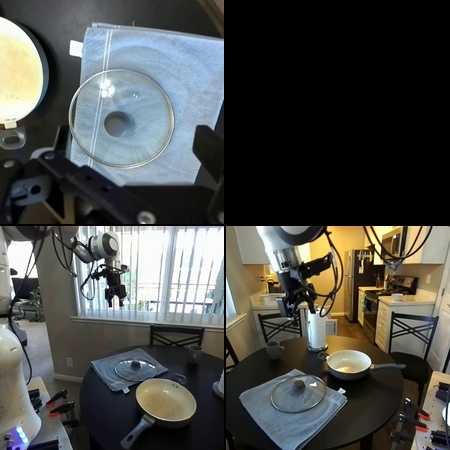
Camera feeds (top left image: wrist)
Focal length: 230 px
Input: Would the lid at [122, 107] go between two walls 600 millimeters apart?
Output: yes
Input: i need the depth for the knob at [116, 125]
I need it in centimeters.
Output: 53.3 centimeters
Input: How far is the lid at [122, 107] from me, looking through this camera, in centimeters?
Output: 57.4 centimeters
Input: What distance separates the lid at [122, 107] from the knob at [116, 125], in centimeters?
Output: 6.1 centimeters
